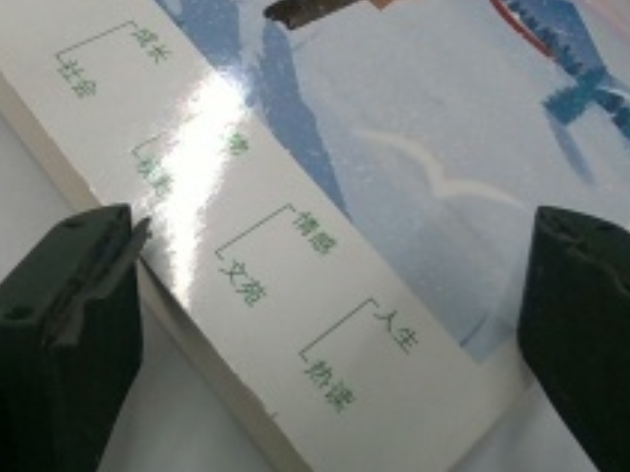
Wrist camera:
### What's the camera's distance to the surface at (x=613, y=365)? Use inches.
Approx. 3.1 in

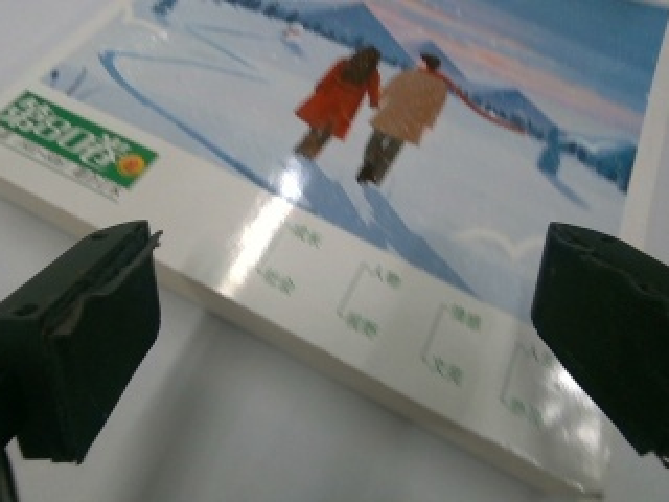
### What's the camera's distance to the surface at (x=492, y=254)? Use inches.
Approx. 4.9 in

